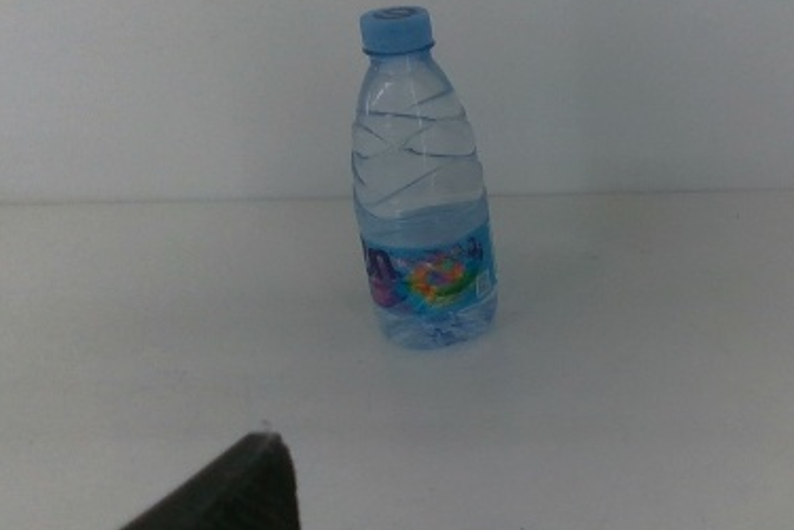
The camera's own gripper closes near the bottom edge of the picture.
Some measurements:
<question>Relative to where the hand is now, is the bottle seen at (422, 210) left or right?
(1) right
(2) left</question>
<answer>(2) left</answer>
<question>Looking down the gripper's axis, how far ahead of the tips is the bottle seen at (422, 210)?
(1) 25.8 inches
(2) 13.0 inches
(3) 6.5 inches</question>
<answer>(2) 13.0 inches</answer>
